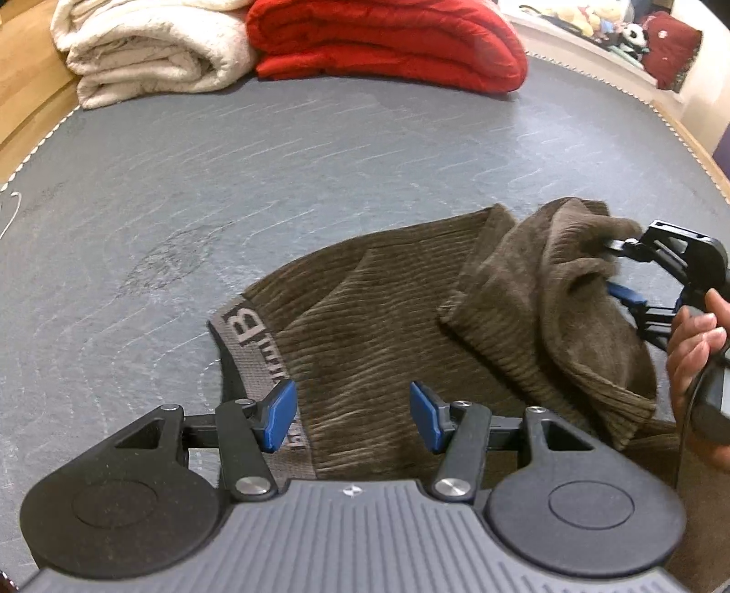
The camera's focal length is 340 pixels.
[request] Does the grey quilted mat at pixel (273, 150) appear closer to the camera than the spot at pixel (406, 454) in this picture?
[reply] no
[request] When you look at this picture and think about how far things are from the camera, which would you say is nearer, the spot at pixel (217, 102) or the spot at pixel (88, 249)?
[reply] spot at pixel (88, 249)
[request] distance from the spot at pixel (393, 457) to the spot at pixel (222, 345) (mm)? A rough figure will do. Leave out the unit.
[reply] 157
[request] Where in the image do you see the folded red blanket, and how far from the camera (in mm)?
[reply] (387, 40), 522 mm
